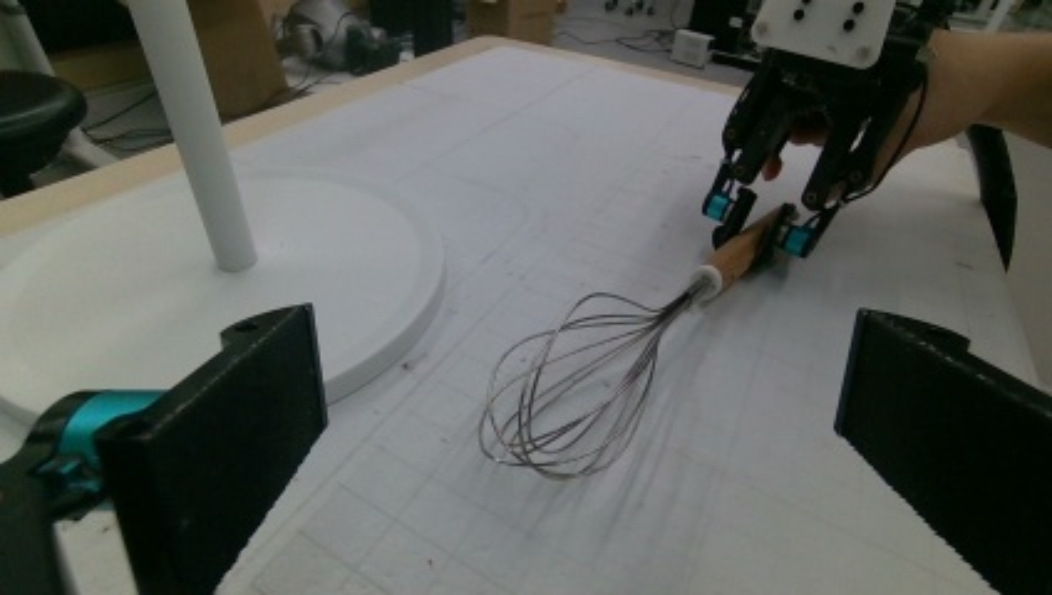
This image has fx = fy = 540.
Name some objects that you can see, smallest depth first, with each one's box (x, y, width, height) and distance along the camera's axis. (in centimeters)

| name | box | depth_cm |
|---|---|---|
| white round stand | [0, 171, 444, 250] | 24.9 |
| black stool | [0, 69, 87, 129] | 92.0 |
| cardboard box | [189, 0, 99, 119] | 199.9 |
| cardboard box | [50, 40, 101, 52] | 215.9 |
| white power adapter | [670, 30, 42, 37] | 306.5 |

